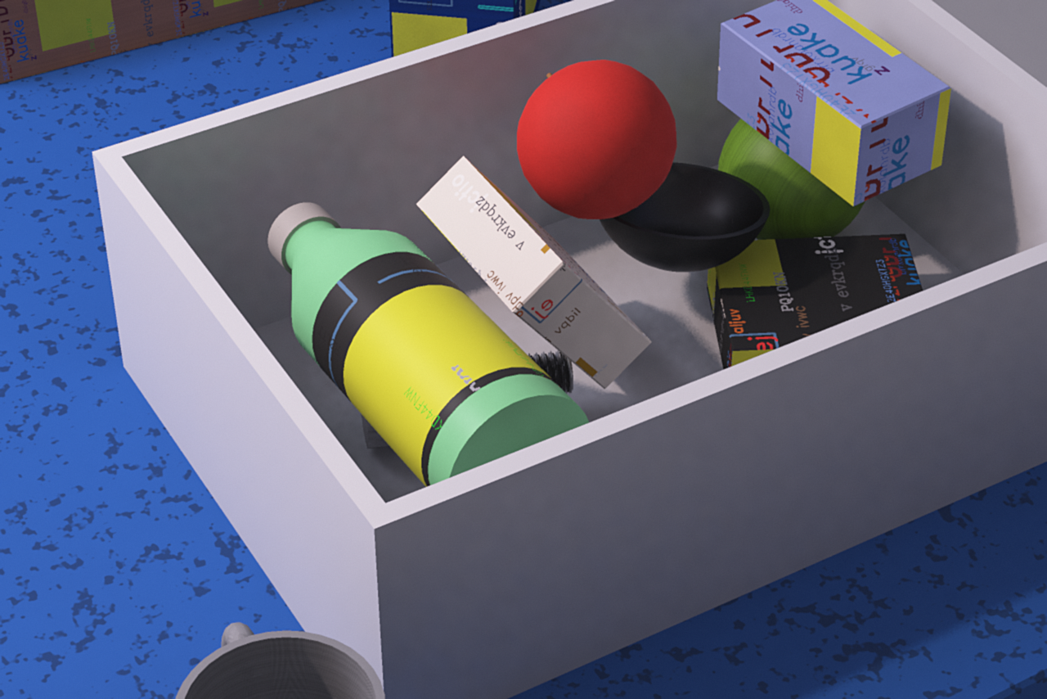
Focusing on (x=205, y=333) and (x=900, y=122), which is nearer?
(x=205, y=333)

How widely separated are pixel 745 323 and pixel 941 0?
2030 mm

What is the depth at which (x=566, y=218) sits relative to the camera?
3.784 feet

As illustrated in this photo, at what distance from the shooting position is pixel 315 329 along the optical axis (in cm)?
95.1

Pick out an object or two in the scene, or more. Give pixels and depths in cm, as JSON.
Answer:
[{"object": "box", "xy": [833, 96], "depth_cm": 103.0}, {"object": "bottle", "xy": [413, 348], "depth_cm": 90.6}]

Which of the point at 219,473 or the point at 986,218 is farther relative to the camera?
the point at 986,218

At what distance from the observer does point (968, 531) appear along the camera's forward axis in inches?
39.11

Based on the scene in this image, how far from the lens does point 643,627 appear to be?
943 mm

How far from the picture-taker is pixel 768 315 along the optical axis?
1.052m

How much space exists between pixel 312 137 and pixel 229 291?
0.272 feet

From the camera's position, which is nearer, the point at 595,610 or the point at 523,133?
the point at 595,610

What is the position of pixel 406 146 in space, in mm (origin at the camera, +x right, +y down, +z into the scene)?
(-53, -92, 1073)

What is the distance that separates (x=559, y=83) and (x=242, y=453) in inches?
8.38

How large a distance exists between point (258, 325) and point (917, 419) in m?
0.314

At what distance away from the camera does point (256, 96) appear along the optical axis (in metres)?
1.239

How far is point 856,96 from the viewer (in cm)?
103.0

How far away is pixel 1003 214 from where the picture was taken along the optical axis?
1.076m

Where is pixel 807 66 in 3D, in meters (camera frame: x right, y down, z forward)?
(0.126, -0.125, 1.047)
